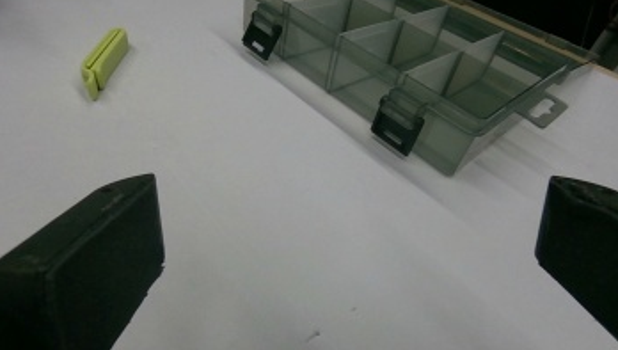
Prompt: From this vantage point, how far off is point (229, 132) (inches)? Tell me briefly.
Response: The distance from the camera to point (229, 132) is 8.3 in.

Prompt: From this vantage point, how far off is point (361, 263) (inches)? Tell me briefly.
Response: The distance from the camera to point (361, 263) is 6.5 in.

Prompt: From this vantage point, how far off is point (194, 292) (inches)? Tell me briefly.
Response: The distance from the camera to point (194, 292) is 5.7 in.

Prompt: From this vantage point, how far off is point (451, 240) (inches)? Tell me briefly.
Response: The distance from the camera to point (451, 240) is 7.2 in.

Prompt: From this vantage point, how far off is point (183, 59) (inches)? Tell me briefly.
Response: The distance from the camera to point (183, 59) is 10.1 in.

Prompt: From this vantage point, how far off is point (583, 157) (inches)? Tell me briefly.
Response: The distance from the camera to point (583, 157) is 9.8 in.

